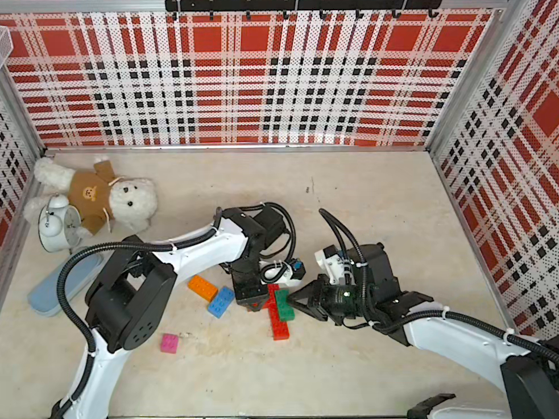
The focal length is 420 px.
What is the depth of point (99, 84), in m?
1.112
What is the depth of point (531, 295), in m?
0.894
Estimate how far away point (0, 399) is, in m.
0.803
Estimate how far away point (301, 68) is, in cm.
108.5
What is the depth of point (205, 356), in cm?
85.8
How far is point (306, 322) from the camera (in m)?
0.900
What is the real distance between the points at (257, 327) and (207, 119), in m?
0.618
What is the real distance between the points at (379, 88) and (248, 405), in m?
0.853
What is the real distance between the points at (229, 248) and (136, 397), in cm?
39.3
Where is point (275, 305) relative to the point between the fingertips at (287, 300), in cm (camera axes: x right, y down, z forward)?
-2.0, 2.1, 3.7
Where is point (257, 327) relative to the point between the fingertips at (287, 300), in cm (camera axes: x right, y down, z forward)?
-5.8, 6.8, 3.7
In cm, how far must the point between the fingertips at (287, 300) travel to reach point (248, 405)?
21.3
